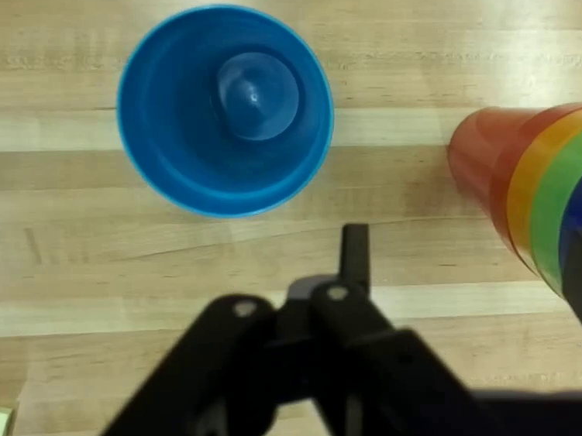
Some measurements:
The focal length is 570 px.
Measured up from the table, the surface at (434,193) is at 0.00 meters.
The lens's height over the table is 0.39 meters.
